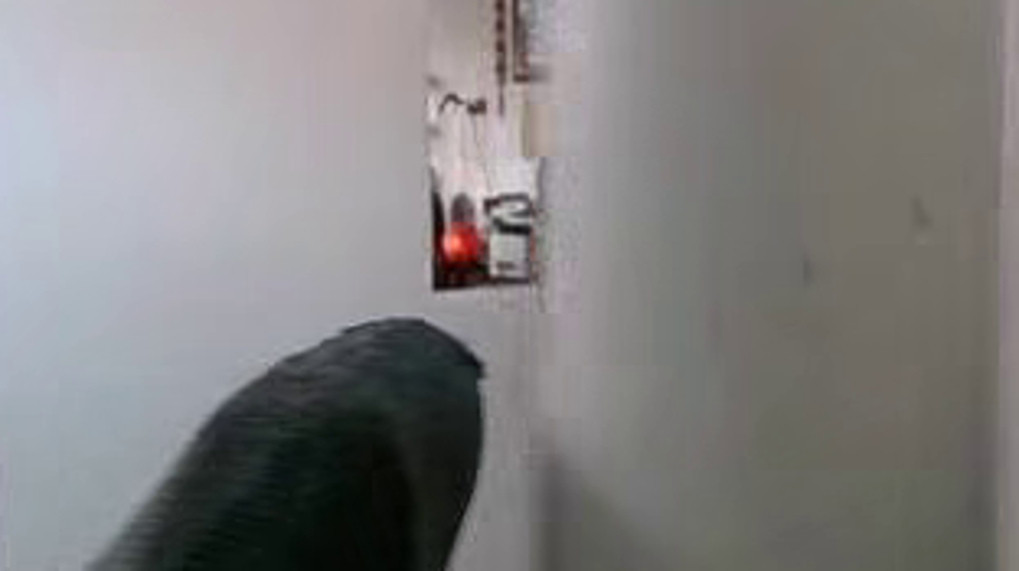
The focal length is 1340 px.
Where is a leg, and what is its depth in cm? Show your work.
Pixel: (765, 210)
Endpoints: (556, 206), (997, 211)
Span in pixels = √((997 − 556)² + (211 − 206)²) = 441 px
Real span ≈ 2.9 cm
Depth = focal length × real span ÷ span in pixels = 1340 × 2.9 ÷ 441 = 8.8 cm
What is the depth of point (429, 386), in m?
0.092
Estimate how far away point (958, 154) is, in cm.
8.5
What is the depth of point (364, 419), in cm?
8.4
